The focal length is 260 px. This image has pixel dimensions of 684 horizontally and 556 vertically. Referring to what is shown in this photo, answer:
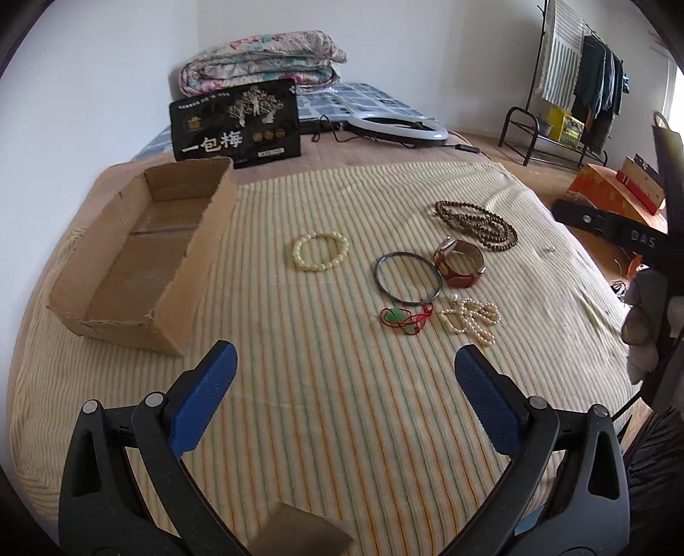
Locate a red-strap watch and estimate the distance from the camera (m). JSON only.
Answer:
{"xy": [461, 261], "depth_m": 0.287}

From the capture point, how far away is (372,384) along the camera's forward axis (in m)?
0.19

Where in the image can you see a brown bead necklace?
[476,224]

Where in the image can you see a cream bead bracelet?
[320, 252]

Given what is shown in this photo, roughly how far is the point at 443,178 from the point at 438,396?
35.6cm

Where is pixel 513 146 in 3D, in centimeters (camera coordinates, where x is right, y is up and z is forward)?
(141.5, 103.2, 168.2)

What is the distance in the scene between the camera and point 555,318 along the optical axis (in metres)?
0.23

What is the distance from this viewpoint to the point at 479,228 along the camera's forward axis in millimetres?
323

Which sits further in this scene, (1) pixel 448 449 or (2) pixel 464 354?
(1) pixel 448 449

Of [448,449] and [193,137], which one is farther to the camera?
[193,137]

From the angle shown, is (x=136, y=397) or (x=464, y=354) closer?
(x=464, y=354)

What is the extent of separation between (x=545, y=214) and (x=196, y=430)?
1.827 ft

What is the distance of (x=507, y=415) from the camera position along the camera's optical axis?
6.2 cm

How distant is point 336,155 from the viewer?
1.532ft

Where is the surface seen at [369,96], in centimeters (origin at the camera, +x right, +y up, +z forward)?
(12.3, 80.6, 103.1)

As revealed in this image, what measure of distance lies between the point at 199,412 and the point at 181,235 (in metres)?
0.28

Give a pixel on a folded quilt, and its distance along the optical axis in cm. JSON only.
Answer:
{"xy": [260, 62], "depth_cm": 83.6}

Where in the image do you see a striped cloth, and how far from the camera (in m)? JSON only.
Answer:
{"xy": [342, 427], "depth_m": 0.166}

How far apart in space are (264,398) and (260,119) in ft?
1.43

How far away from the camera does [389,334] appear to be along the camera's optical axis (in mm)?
222

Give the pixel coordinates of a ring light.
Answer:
(397,126)

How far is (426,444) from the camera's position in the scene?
0.16 m

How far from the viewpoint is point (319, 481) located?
0.14m
